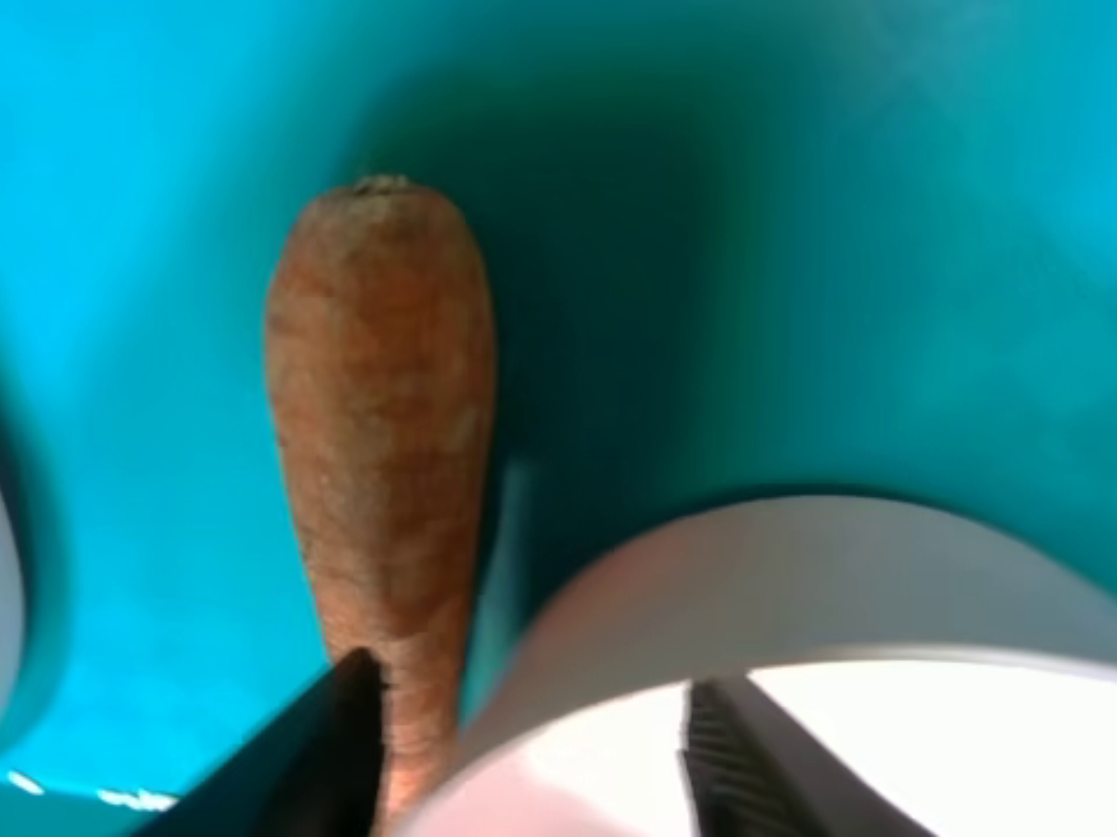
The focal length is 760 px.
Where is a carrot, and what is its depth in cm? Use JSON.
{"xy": [378, 303], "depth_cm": 8.3}
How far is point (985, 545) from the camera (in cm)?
10.2
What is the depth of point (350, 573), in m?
0.10
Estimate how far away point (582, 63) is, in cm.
9.3
